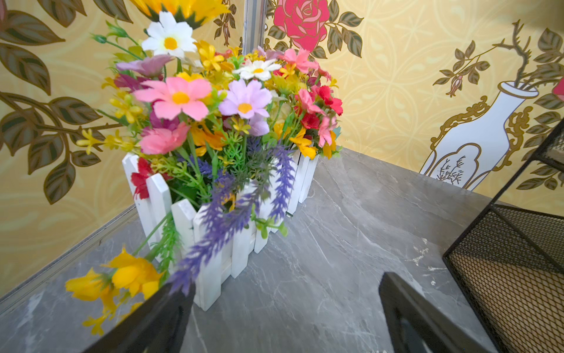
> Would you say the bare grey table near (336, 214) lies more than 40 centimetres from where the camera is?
no
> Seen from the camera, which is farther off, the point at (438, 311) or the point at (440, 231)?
the point at (440, 231)
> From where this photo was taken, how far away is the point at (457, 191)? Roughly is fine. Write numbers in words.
forty-three centimetres
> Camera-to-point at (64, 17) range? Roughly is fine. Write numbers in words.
eighteen centimetres
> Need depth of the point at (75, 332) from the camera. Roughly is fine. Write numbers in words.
fifteen centimetres
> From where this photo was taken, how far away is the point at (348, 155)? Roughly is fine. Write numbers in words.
forty-eight centimetres
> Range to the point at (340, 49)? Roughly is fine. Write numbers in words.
forty-three centimetres
